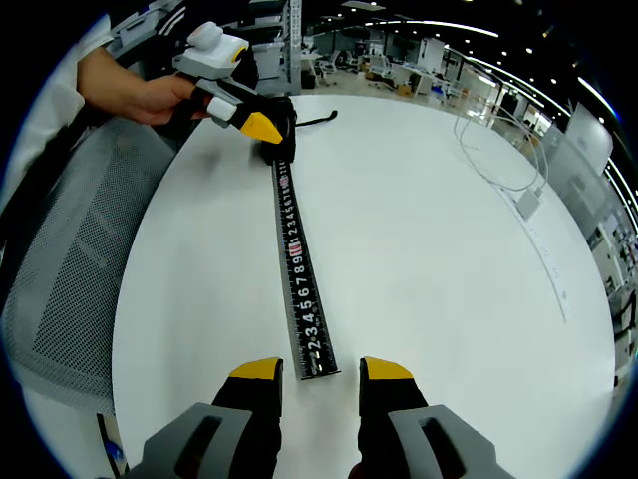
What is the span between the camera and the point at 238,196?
22.9cm

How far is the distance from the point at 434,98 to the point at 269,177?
5009mm

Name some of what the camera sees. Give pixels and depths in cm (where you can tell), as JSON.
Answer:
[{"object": "mesh chair", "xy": [59, 259]}, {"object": "blade", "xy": [298, 270], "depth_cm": 16.6}]

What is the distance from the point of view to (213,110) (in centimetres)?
16.0

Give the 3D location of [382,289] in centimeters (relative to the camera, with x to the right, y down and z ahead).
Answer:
(5.1, 3.0, 17.1)

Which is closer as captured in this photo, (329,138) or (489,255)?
(489,255)

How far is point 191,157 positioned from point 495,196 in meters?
0.539

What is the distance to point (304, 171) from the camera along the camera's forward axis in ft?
0.841

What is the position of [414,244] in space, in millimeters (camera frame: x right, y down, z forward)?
(92, -9, 198)

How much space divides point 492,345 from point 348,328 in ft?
0.490

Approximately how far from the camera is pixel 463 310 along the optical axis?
0.526ft

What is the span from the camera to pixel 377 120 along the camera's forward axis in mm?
378

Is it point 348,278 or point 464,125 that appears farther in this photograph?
point 464,125

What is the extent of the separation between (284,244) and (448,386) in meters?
0.188

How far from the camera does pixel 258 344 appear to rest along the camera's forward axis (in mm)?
142

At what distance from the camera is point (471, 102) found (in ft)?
9.496

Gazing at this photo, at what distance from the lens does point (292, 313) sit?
0.149 metres

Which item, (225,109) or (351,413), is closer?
(351,413)
